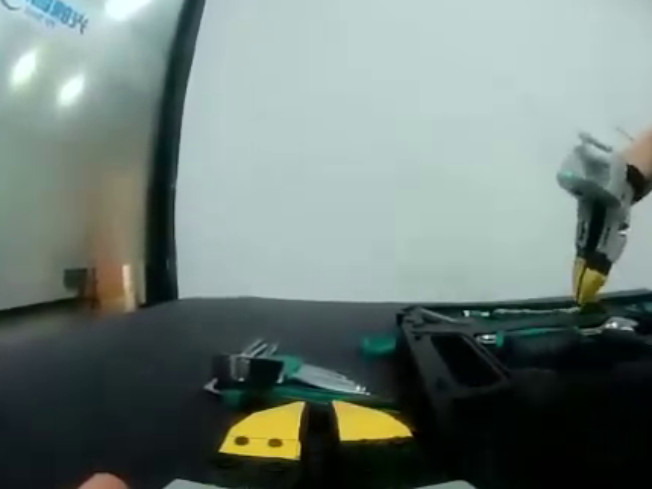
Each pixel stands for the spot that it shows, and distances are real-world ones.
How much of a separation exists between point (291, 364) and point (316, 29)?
2.396 ft

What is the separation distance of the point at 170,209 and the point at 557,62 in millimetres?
1020

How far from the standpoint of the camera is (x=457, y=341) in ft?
0.756

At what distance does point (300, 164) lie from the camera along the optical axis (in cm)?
64.9

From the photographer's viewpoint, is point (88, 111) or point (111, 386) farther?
point (88, 111)

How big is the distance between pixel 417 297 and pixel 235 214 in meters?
0.415

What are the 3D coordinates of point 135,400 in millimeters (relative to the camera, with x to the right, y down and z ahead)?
(-136, 109, 179)

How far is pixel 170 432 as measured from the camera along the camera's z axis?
5.81 inches

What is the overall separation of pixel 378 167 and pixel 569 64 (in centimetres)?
61.7

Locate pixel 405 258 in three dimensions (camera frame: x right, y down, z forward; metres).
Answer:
(0.157, 0.026, 0.621)

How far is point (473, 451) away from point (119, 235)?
2.233 feet

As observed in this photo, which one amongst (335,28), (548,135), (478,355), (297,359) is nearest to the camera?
(478,355)

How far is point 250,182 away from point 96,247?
0.349 metres

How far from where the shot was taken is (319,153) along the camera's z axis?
64.4 centimetres

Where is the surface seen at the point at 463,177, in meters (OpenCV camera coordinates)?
(0.278, -0.138, 0.604)

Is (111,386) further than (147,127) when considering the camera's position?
No

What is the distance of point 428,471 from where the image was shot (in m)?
0.065

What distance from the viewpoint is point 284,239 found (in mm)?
654

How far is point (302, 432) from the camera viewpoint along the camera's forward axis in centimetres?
8.9

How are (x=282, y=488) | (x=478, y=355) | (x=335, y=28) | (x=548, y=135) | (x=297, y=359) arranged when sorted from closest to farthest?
(x=282, y=488) → (x=478, y=355) → (x=297, y=359) → (x=548, y=135) → (x=335, y=28)

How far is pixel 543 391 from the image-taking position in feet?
0.408

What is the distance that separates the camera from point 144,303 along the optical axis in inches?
25.27

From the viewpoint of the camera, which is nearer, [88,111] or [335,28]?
[88,111]
